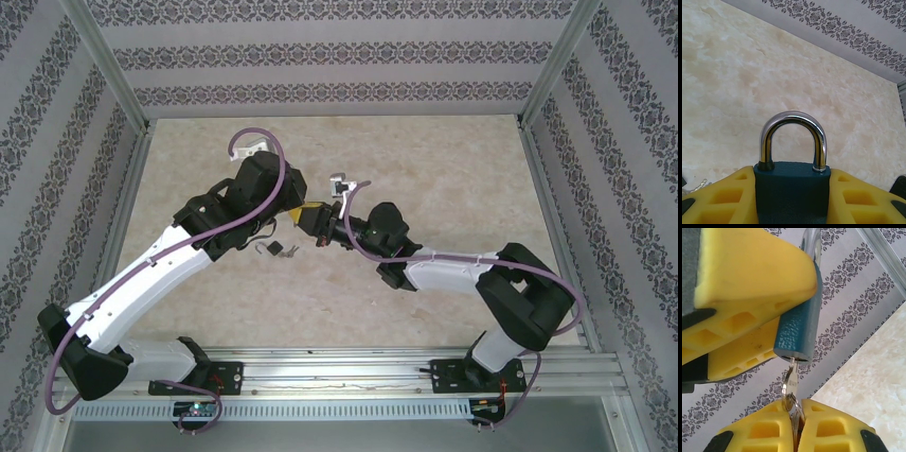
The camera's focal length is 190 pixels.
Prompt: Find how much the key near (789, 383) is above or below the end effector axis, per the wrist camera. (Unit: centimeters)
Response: 2.2 cm up

